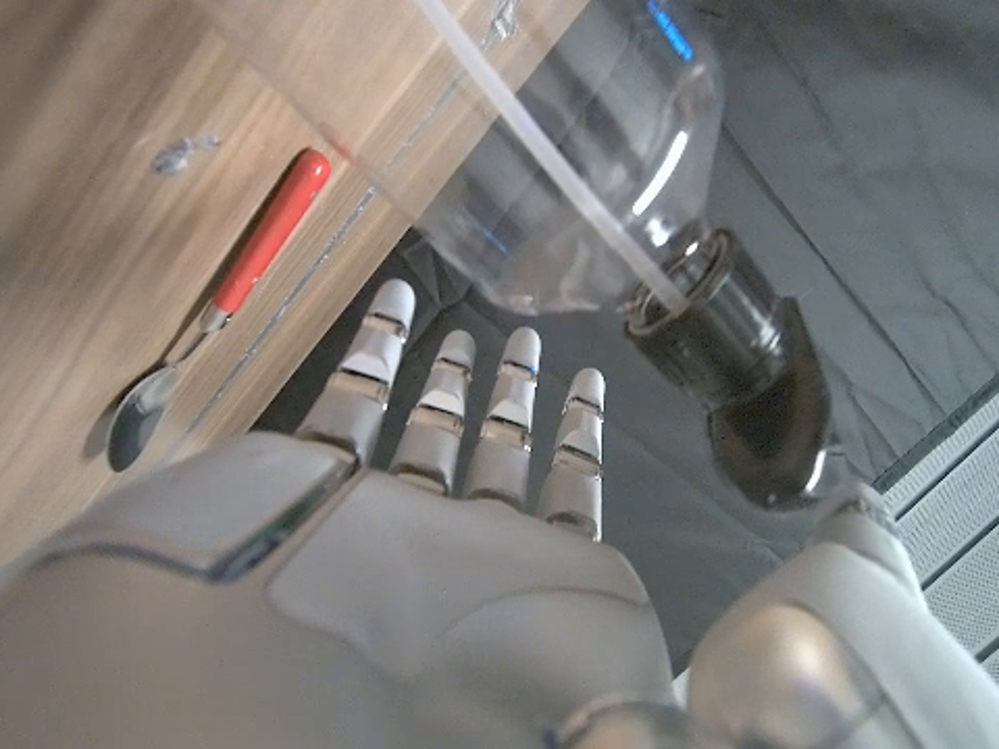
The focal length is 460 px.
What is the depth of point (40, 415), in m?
0.181
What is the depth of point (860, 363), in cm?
74.5
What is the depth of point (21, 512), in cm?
22.6
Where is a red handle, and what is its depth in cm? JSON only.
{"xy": [309, 173], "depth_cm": 21.2}
